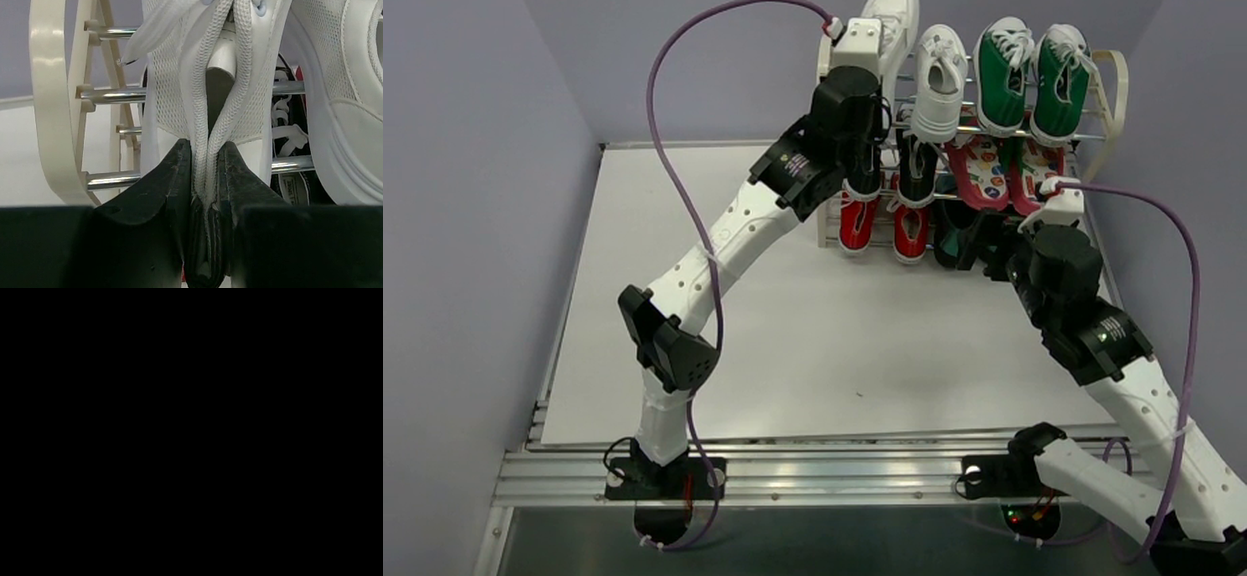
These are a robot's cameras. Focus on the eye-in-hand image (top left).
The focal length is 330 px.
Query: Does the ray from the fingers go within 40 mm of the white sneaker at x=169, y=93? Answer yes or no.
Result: Yes.
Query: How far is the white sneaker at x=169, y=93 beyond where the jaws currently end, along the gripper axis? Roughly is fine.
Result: 1 cm in the pointing direction.
